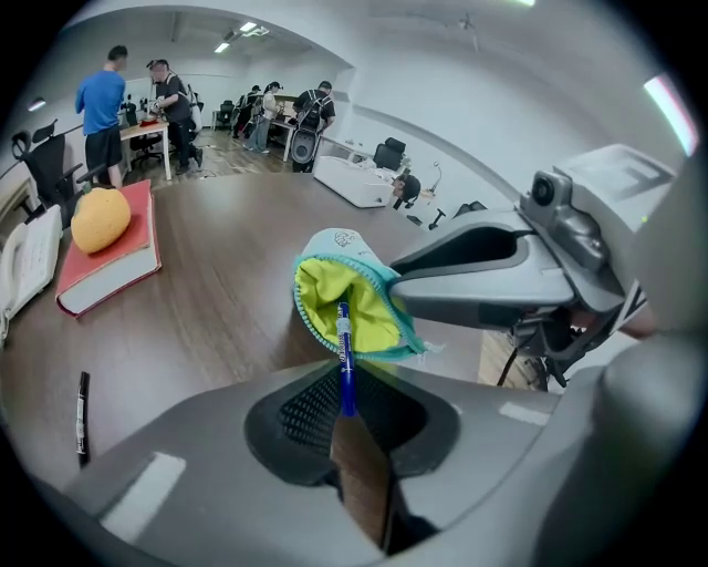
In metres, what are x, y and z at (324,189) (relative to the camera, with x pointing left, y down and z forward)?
(0.088, -0.323, 0.547)

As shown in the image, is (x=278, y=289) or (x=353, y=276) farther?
(x=278, y=289)

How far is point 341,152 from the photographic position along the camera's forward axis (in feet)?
8.422

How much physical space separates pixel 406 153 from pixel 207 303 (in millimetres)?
3156

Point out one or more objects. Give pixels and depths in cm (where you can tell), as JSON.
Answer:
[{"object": "pouch", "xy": [357, 296]}, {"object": "desk", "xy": [220, 315], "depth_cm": 17.4}, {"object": "black marker", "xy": [81, 412]}, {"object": "blue pen", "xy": [345, 358]}]

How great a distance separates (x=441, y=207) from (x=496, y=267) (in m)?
2.851

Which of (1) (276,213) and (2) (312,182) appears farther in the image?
(2) (312,182)

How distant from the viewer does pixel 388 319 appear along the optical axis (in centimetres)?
13.2

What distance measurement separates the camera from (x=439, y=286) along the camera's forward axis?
8.3 cm

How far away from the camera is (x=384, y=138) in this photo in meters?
2.309

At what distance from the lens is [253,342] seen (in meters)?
0.171

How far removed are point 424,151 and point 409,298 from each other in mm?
3067

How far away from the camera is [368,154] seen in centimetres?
230.6

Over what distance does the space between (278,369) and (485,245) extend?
0.224 m

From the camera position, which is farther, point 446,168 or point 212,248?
point 446,168

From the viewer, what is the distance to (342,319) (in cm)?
13.4

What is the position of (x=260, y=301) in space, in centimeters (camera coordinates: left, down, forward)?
(11.9, 2.8, 20.7)

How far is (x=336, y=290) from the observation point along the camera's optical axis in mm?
125
